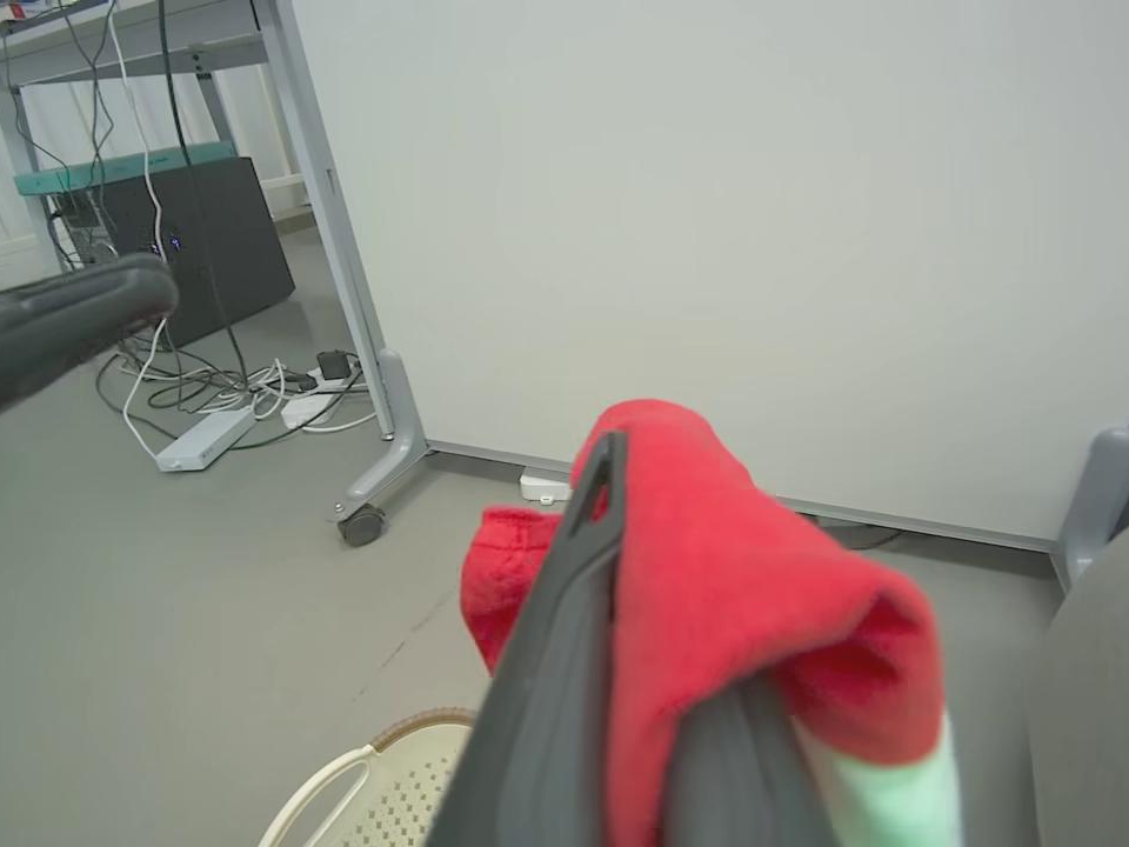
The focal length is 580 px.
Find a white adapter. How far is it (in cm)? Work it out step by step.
Position in the image: (224, 427)
Opposite edges: (168, 471), (250, 407)
Span in the image = √((250 - 168)² + (471 - 407)²) = 104 px
True span ≈ 20.9 cm
Distance = focal length · true span / span in the image = 580 · 20.9 / 104 = 116.6 cm
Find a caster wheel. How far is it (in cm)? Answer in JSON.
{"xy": [359, 527], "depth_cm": 84.2}
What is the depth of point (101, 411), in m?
1.32
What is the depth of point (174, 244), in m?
1.53
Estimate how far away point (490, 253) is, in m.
0.73
